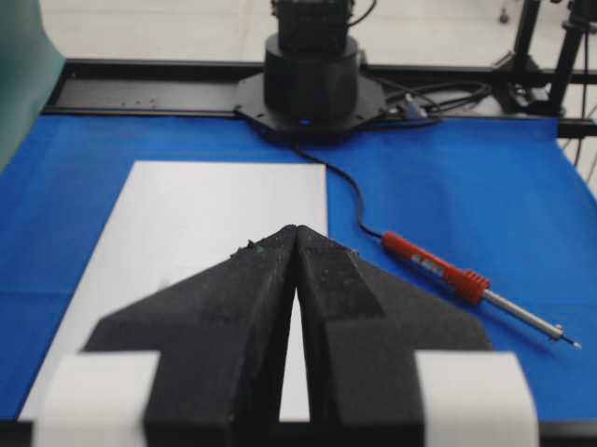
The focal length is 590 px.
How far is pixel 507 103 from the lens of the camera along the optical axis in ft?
2.785

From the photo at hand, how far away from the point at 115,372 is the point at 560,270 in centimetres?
55.0

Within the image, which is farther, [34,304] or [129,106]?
[129,106]

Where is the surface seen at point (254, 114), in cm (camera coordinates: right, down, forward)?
(-4.3, -13.6, 76.4)

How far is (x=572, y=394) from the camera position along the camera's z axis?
0.434m

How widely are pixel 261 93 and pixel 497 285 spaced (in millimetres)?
429

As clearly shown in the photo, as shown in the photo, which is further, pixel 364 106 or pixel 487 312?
pixel 364 106

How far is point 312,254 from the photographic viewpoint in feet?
0.416

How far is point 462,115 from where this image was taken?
81.1 cm

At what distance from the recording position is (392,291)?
0.310 feet

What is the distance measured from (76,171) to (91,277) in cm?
20.6

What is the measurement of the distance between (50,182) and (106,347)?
0.645m

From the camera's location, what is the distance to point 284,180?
67.4 centimetres

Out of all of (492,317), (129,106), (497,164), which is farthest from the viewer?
(129,106)

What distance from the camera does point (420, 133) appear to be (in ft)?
2.581

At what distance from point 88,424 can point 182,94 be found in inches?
33.26

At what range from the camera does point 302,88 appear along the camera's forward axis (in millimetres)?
715

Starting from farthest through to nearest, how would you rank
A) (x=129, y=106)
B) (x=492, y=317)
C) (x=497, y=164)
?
(x=129, y=106) > (x=497, y=164) > (x=492, y=317)

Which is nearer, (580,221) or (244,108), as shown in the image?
(580,221)

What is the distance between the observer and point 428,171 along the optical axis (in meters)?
0.700

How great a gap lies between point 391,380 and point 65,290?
1.618 ft

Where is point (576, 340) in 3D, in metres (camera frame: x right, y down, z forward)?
(0.233, 0.097, 0.476)

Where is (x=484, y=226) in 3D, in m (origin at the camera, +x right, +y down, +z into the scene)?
(0.200, 0.007, 0.603)
